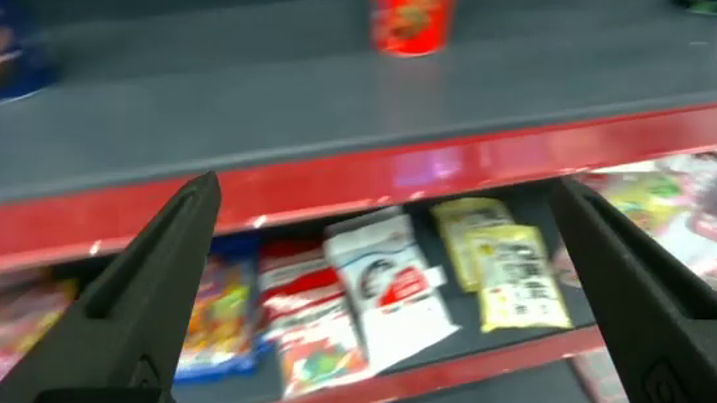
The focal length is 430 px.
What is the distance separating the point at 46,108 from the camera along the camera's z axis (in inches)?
13.57

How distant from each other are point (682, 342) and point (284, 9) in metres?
0.500

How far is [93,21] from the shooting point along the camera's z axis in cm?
47.4

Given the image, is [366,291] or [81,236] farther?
[366,291]

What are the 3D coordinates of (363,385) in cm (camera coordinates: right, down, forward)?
(0.8, 25.9, 59.5)

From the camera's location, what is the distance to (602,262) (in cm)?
10.0

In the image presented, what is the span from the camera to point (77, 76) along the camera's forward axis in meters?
0.384

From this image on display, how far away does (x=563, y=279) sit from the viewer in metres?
0.708

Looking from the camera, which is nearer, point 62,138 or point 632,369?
point 632,369

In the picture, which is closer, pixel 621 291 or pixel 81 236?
pixel 621 291

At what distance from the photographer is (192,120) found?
32.7 centimetres

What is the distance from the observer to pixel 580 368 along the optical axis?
0.998 meters

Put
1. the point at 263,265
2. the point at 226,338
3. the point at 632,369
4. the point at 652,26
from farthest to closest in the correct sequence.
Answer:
the point at 263,265, the point at 226,338, the point at 652,26, the point at 632,369

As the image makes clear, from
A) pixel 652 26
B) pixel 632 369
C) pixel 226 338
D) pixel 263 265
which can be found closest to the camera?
pixel 632 369

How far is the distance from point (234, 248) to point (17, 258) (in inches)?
17.64

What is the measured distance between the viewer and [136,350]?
0.075m

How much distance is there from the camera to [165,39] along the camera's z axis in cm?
43.7

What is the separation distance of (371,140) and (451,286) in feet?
1.512

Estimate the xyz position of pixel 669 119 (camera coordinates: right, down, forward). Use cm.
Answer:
(24.2, -6.4, 33.2)

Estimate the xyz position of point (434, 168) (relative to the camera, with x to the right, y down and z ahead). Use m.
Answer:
(0.055, -0.023, 0.308)

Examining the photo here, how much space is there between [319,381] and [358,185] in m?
0.392

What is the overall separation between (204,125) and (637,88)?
0.346 m

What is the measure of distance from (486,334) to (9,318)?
28.33 inches
